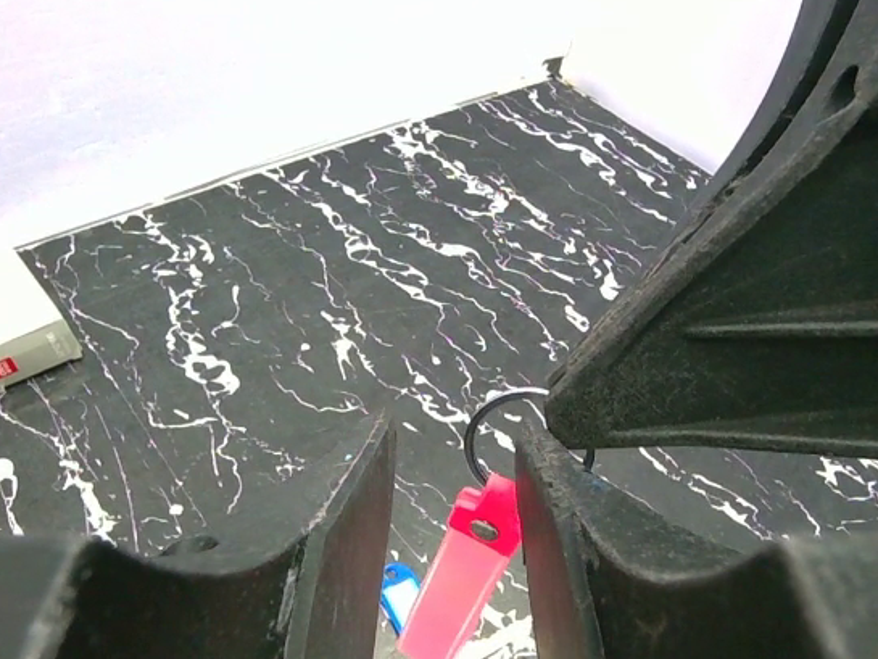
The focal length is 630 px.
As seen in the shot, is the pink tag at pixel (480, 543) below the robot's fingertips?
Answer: yes
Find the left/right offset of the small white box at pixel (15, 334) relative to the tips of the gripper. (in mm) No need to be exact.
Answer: left: 260
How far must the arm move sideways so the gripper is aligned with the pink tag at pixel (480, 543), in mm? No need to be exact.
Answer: right: 7
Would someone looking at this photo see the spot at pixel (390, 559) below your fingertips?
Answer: yes
